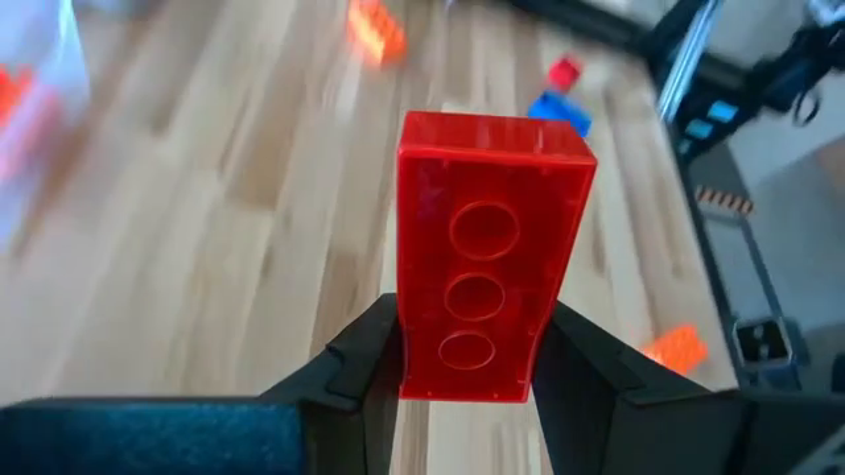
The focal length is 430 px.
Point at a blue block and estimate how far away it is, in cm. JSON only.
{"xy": [552, 107], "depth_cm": 46.8}
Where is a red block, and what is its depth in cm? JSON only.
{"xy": [497, 172], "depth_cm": 7.1}
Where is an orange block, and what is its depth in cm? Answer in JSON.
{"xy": [679, 348], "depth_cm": 38.6}
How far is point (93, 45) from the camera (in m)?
0.338
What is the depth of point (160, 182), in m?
0.308
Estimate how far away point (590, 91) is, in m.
0.550
